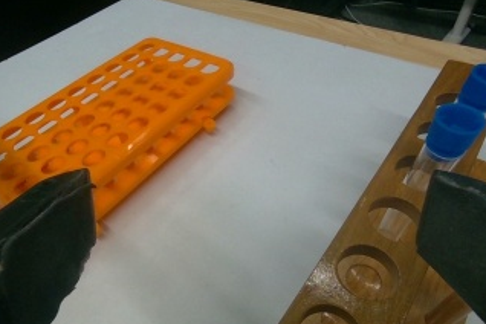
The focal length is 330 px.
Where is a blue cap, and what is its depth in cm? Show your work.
Location: (459, 121)
Edges: (441, 156), (467, 105)
Size in pixels = √((467 - 441)² + (156 - 105)²) = 57 px
Physical size ≈ 2.1 cm
Depth = focal length · physical size / size in pixels = 330 · 2.1 / 57 = 12.2 cm
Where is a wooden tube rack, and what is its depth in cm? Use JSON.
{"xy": [373, 289], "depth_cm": 12.7}
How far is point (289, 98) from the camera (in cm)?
34.1
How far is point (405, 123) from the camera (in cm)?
29.7
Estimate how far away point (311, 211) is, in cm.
24.8
